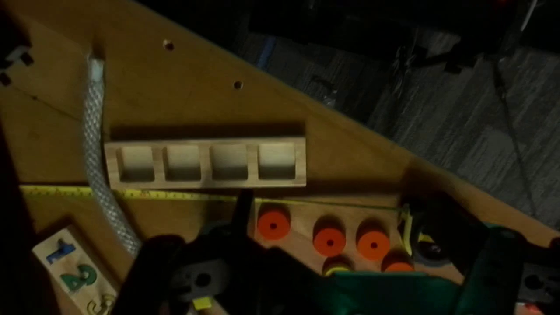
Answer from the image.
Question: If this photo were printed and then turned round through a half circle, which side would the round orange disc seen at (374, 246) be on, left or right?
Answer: left

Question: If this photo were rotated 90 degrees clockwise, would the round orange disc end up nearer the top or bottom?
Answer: bottom

